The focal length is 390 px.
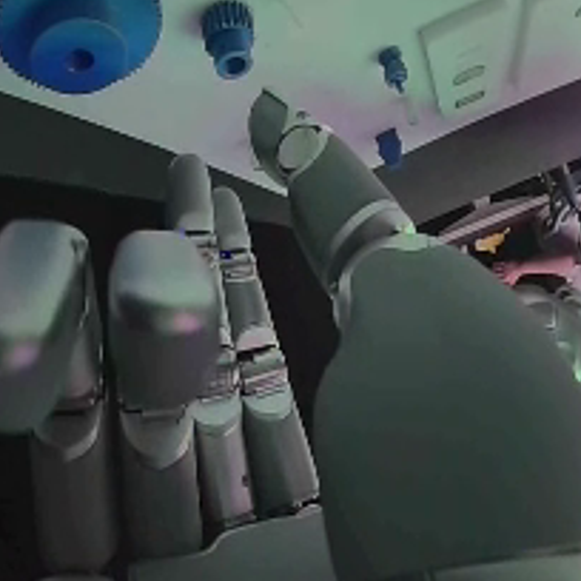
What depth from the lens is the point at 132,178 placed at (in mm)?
253

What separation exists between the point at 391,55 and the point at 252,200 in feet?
0.66

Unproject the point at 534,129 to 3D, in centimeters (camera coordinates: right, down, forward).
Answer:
(28.0, -15.1, 37.2)

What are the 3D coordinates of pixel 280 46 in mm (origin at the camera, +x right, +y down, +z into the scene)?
(-6, -96, 175)

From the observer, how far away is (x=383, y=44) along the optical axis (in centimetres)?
19.1

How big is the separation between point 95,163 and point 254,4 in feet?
0.44

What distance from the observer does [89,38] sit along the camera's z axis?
10.8cm

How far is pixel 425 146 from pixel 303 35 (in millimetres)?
224

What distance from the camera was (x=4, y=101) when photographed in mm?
144

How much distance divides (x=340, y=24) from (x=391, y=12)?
0.086 ft

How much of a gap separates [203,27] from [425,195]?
43.9 cm

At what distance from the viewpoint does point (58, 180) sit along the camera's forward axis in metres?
0.22

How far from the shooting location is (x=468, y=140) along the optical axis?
364 mm

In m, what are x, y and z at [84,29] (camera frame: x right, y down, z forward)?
(-0.068, -0.067, 0.104)

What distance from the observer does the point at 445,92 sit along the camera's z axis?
0.783ft

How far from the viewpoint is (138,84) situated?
6.59 inches

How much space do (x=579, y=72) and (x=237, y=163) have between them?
29.5 centimetres

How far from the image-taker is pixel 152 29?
0.409 feet
